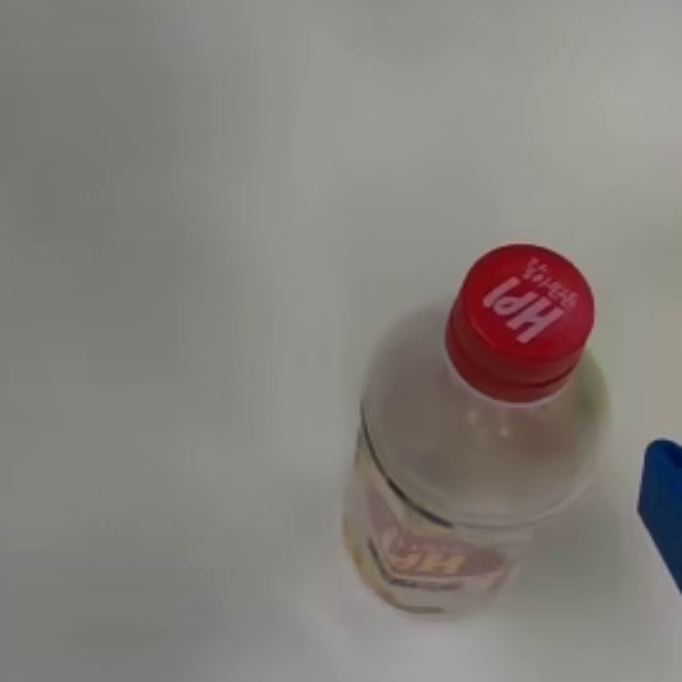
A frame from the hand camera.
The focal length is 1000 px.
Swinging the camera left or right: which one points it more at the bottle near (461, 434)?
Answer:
right
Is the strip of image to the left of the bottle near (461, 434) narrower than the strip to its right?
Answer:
no
